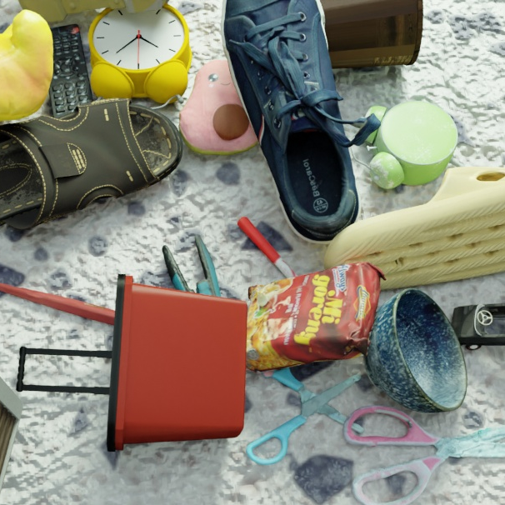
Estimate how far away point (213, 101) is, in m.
0.783
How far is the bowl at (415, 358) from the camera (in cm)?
69.2
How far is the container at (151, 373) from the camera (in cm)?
66.4
